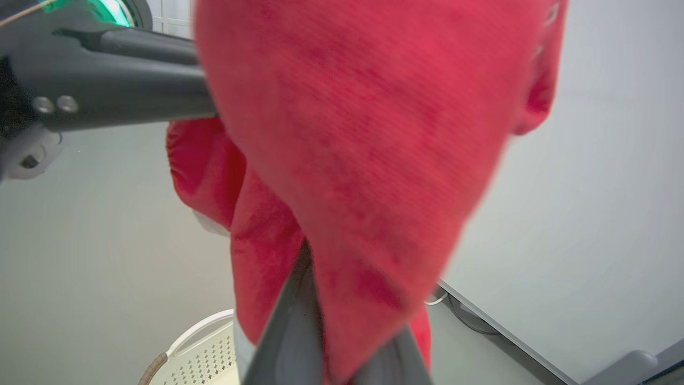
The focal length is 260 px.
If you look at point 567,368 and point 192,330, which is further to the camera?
point 567,368

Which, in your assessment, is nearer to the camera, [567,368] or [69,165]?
[567,368]

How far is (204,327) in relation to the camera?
16.81 inches

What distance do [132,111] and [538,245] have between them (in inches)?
26.31

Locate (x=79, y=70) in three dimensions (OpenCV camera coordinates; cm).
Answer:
(-7.7, -3.6, 7.3)

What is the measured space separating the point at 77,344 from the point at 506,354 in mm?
956

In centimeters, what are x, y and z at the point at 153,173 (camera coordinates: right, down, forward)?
(-61.5, -6.0, 85.2)

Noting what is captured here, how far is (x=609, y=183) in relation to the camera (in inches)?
16.89

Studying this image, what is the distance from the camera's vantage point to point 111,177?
0.786 meters

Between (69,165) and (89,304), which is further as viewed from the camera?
(69,165)

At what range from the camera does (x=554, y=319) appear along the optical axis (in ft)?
1.781

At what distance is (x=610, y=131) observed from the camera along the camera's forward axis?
1.349 feet

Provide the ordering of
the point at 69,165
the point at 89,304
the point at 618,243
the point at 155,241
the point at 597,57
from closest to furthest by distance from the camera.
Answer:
1. the point at 597,57
2. the point at 618,243
3. the point at 89,304
4. the point at 155,241
5. the point at 69,165

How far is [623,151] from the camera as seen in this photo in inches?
16.01

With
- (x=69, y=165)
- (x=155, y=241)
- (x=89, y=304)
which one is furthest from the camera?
(x=69, y=165)

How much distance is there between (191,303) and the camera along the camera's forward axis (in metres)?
0.556

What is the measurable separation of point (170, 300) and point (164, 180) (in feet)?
1.474

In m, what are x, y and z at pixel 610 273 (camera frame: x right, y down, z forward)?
(0.507, 0.153, 0.459)

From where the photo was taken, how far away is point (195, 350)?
1.414 feet

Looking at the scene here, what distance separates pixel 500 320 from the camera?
619mm

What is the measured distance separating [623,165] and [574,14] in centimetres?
26.3

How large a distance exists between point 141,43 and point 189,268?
651mm

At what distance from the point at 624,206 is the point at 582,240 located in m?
0.092
